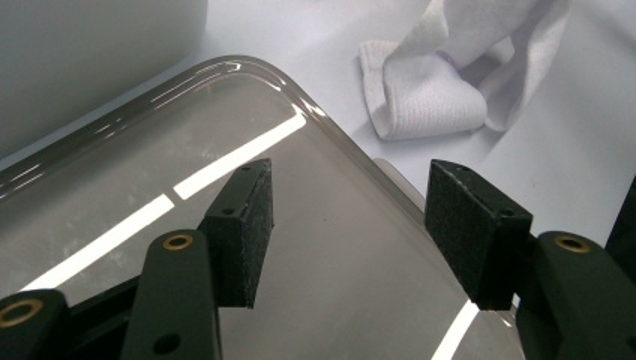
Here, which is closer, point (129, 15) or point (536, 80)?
point (129, 15)

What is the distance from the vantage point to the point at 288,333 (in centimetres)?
13.8

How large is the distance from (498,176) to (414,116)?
0.077 metres

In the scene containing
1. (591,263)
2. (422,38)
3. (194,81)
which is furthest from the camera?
(194,81)

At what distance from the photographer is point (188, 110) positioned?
161 mm

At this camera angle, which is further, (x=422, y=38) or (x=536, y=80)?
(x=536, y=80)

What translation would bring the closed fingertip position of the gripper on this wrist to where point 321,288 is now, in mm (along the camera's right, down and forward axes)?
(-8, 47, 37)

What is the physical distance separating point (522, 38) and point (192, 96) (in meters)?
0.180

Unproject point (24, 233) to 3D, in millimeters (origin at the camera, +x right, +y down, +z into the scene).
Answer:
(-113, 20, 125)

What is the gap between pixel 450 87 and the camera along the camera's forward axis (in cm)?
18.3

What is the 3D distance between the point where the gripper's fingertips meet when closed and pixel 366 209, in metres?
0.060

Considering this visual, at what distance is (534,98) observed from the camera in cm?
23.9

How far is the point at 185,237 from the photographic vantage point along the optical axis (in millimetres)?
71

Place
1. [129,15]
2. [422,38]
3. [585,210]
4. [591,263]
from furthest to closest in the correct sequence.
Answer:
[585,210] → [422,38] → [129,15] → [591,263]

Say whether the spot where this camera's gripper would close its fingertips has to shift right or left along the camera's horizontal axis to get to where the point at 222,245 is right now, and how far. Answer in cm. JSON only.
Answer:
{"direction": "left", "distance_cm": 3.1}

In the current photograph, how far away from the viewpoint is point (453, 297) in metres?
0.163

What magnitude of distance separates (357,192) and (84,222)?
0.402 feet

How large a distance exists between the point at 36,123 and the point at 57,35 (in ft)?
0.147

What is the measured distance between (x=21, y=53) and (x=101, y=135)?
4.9 centimetres

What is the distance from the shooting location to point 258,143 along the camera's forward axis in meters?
0.165

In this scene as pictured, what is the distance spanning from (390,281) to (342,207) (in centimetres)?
4.2

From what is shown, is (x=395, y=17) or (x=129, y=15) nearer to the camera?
(x=129, y=15)

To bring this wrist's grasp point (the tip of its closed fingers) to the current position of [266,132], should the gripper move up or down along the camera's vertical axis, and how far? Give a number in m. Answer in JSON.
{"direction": "up", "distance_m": 0.026}

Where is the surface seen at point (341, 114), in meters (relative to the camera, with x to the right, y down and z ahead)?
(0.013, -0.038, 0.187)

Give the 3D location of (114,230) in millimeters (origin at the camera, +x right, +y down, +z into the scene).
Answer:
(-84, 21, 134)

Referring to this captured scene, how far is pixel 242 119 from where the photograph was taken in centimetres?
16.7

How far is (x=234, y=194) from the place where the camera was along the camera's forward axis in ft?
0.269
